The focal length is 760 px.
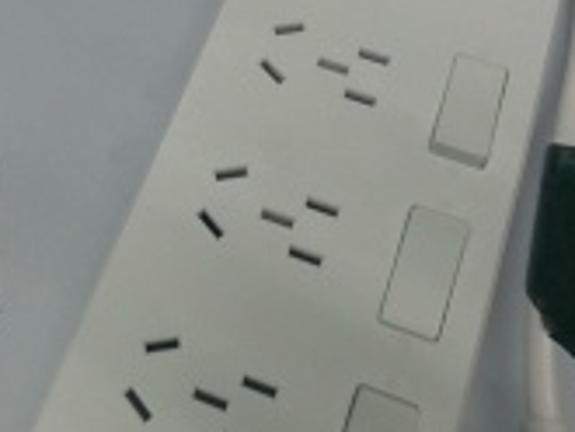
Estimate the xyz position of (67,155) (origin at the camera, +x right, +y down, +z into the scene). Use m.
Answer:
(-0.063, -0.017, 0.209)

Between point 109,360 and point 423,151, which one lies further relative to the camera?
point 423,151

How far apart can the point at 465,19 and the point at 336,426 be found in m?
0.109

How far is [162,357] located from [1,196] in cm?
7.2

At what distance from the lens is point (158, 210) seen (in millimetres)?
181

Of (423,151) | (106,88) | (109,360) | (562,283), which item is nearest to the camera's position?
(562,283)

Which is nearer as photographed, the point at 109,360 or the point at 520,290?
the point at 109,360

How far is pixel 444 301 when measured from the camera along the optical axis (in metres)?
0.178

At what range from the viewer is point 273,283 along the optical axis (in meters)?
0.176

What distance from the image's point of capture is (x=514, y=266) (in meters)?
0.200

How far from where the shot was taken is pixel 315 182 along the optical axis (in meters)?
0.185

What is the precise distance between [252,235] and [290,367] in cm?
3.1

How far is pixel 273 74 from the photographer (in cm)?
19.5

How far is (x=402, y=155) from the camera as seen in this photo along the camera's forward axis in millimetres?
189

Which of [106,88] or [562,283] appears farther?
[106,88]

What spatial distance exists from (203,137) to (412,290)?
6.1 centimetres

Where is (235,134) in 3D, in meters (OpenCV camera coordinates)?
(-0.013, -0.021, 0.189)

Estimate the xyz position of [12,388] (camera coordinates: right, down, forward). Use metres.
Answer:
(-0.069, 0.043, 0.188)

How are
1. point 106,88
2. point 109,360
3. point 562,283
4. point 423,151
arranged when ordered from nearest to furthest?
point 562,283
point 109,360
point 423,151
point 106,88

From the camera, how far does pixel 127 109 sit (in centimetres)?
21.5

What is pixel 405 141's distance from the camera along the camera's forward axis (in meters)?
0.191

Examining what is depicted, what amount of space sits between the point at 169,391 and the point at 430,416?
56 mm

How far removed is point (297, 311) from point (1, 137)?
101 millimetres
